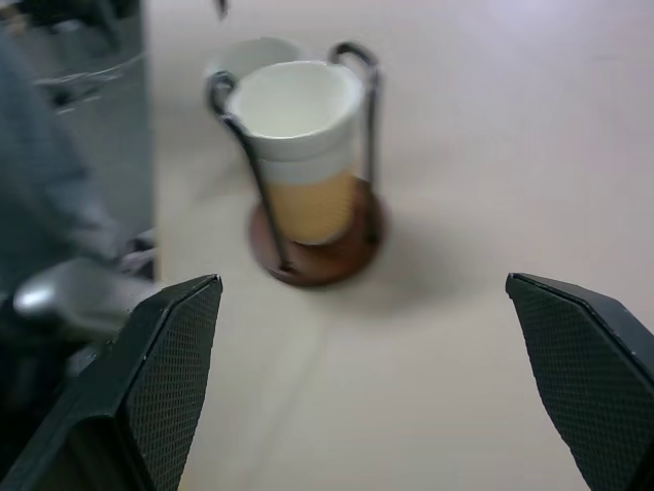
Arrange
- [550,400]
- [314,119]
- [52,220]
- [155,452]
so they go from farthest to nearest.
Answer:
1. [52,220]
2. [314,119]
3. [550,400]
4. [155,452]

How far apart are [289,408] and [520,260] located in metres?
0.179

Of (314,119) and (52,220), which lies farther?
(52,220)

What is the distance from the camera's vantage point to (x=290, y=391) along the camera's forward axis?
24.2cm

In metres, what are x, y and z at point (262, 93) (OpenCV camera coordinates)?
(-0.037, -0.087, 0.230)

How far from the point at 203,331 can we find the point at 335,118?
153mm

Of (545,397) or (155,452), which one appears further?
(545,397)

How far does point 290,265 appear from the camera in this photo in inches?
11.23

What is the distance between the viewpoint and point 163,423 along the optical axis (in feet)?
0.215

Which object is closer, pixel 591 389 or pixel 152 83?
pixel 591 389

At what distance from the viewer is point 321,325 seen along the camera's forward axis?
264mm

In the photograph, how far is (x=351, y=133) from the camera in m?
0.227

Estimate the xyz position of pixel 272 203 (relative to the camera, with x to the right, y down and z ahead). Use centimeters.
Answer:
(-3.5, -2.7, 25.8)

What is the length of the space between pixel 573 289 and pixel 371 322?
0.185 meters

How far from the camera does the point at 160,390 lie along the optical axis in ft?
0.213

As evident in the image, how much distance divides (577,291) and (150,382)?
0.081 meters

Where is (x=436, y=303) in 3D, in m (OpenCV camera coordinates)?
(0.071, 0.037, 0.265)

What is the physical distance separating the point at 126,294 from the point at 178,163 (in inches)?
6.48

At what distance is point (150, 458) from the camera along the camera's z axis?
0.061 metres

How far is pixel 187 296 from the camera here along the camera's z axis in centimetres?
8.1

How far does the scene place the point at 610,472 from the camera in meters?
0.067

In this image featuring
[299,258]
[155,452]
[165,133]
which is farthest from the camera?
[165,133]
